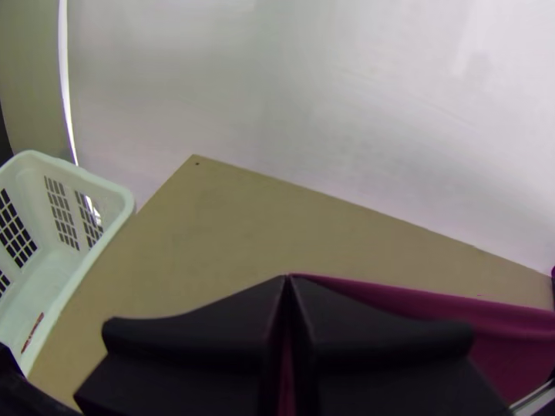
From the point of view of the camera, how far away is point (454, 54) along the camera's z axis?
11.76 inches

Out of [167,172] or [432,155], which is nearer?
[432,155]

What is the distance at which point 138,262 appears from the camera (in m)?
0.290

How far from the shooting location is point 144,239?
0.317 meters

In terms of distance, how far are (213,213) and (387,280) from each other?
0.869ft

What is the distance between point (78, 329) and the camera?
20.7 cm

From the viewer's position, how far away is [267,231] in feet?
1.210

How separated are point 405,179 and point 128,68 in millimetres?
590

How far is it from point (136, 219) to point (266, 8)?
1.220ft

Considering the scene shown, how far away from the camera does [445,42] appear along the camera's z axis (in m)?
0.292

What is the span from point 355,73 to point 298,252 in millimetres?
288

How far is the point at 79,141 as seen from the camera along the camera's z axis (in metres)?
0.568

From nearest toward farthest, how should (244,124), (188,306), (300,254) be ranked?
(188,306) < (300,254) < (244,124)

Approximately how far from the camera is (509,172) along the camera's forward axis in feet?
1.234

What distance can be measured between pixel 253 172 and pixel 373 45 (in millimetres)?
296

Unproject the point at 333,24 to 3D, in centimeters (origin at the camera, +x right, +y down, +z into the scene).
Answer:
(8.2, -27.9, 32.6)

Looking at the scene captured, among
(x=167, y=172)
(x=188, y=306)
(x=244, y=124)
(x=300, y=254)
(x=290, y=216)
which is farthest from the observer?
(x=167, y=172)

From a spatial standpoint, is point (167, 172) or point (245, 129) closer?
point (245, 129)

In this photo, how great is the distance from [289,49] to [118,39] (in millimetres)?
350

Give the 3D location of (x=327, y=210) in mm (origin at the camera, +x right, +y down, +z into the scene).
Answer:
(81, 4, 427)

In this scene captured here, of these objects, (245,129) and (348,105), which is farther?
(245,129)

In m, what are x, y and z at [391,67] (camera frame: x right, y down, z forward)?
(0.177, -0.221, 0.346)

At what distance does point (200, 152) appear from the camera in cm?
52.1
